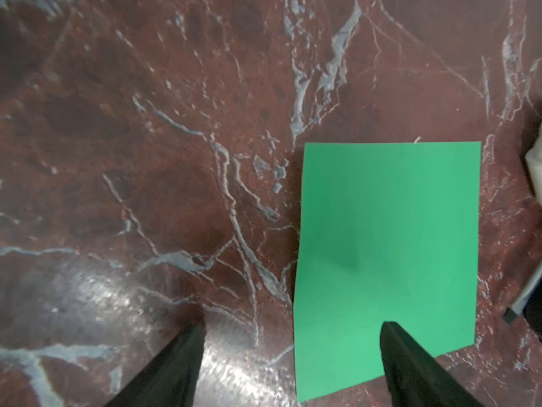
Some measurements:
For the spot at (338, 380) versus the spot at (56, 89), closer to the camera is the spot at (56, 89).
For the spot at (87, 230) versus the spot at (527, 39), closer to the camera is the spot at (87, 230).
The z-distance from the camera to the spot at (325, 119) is 4.1 inches.
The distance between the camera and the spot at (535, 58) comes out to 4.9 inches.
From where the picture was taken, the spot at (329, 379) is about 4.6 inches away.
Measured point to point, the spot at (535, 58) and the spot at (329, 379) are 8.5 inches apart.
